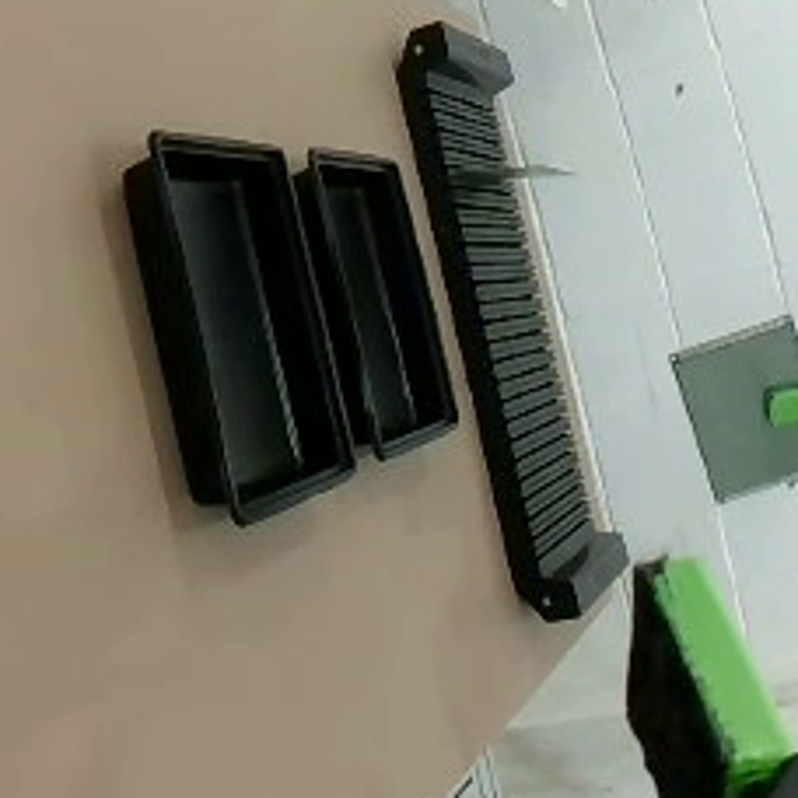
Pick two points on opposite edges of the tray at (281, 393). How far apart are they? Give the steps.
Actual span ≈ 18.7 cm
Edge pixels: (197, 139), (279, 508)
Span in the image = sqrt((279 - 197)^2 + (508 - 139)^2) = 378 px
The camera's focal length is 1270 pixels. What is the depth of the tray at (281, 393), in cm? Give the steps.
Depth = focal length * actual span / span in the image = 1270 * 18.7 / 378 = 62.8 cm
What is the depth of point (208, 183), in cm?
66.9
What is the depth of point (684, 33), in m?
2.064
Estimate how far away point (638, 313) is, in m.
2.075
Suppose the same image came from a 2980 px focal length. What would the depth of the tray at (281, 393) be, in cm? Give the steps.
Depth = focal length * actual span / span in the image = 2980 * 18.7 / 378 = 147.4 cm
